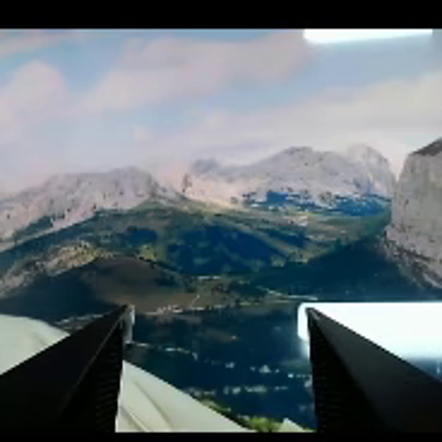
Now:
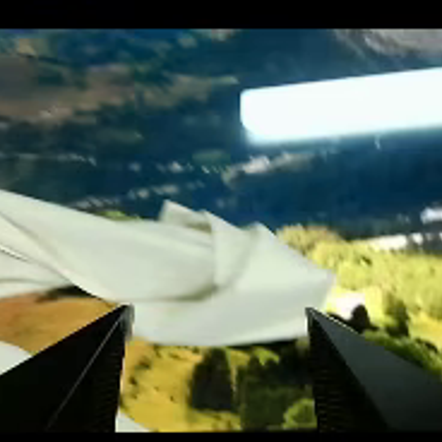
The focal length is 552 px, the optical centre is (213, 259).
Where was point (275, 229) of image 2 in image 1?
hidden
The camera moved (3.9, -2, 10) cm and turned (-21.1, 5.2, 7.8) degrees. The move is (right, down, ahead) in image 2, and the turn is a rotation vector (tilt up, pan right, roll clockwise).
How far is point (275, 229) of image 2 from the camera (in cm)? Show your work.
In image 1: hidden, so can't triangulate
Estimated depth ≈ 45.8 cm
